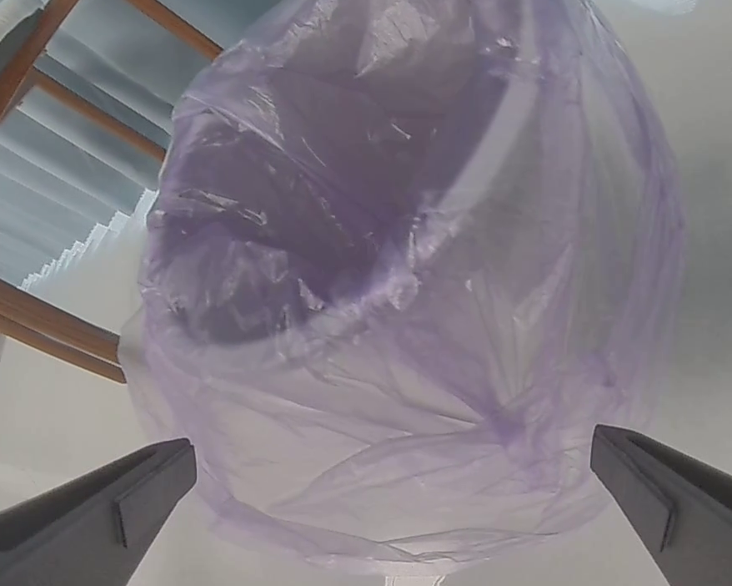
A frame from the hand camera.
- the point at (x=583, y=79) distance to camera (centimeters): 10
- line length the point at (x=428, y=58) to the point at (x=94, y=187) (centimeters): 90
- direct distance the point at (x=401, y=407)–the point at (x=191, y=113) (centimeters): 21
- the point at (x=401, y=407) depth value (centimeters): 13
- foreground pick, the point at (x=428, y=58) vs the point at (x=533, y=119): point at (x=533, y=119)
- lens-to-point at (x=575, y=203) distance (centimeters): 10
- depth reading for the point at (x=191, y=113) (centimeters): 23
